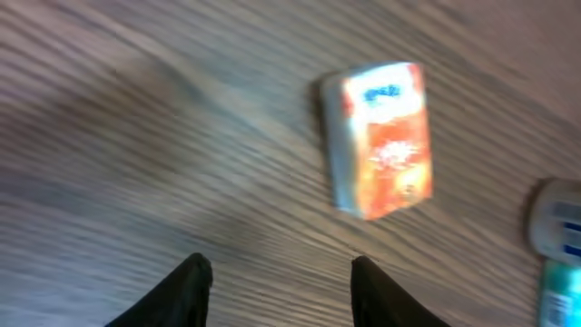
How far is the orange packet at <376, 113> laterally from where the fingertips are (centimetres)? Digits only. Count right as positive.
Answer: +4.4
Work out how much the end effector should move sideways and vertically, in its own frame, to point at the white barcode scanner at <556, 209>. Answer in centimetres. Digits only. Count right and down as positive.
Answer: (+19.9, +5.1)
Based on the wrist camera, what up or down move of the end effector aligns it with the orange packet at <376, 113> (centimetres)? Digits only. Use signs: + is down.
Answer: -3.2
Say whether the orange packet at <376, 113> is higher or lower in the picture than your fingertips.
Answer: higher
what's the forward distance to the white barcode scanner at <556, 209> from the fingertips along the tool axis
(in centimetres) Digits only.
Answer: 11.3
